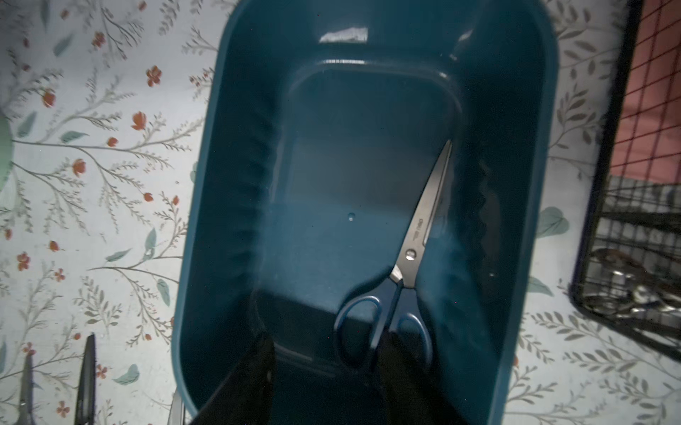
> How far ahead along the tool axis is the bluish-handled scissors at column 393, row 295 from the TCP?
6.5 centimetres
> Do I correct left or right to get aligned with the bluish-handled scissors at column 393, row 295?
right
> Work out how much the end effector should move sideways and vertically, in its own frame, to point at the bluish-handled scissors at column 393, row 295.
4.4 centimetres to the right; 4.0 centimetres down
